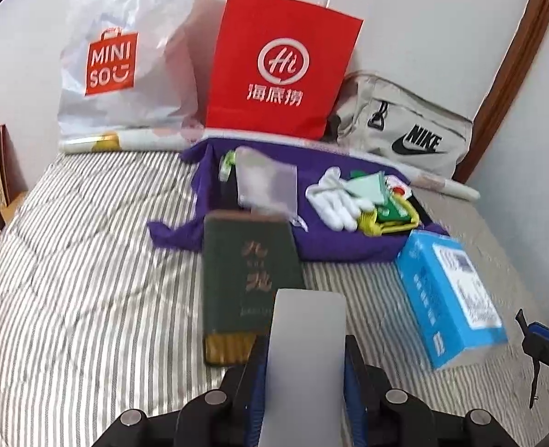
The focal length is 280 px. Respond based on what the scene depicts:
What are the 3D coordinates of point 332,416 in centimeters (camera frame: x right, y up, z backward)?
(2.1, -7.2, -8.7)

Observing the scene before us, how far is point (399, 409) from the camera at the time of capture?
2.39 inches

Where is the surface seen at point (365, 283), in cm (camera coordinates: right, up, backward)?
(10.5, -6.8, -30.7)

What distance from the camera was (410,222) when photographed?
376 mm

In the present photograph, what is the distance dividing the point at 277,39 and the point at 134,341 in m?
0.46

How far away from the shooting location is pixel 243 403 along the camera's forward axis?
0.229ft

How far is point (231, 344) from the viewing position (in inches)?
6.98

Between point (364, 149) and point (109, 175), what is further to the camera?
point (364, 149)

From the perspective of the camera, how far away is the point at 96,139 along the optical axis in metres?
0.38

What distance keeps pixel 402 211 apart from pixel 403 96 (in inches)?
11.00

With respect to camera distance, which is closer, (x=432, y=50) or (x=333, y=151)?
(x=333, y=151)

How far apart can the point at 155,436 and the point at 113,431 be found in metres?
0.01

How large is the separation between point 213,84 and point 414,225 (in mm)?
399

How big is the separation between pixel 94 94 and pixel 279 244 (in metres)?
0.38

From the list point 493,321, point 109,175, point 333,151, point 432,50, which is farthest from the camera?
point 432,50

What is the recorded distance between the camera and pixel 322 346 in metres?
0.10

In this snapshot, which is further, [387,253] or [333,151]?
[333,151]

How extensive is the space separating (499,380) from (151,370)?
1.293ft

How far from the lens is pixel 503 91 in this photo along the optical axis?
54.3 centimetres

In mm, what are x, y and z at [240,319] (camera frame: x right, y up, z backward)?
(-23, -61, -174)

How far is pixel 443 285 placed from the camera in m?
0.25

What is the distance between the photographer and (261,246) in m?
0.23

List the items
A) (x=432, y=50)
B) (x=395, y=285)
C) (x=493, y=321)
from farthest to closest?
1. (x=432, y=50)
2. (x=395, y=285)
3. (x=493, y=321)
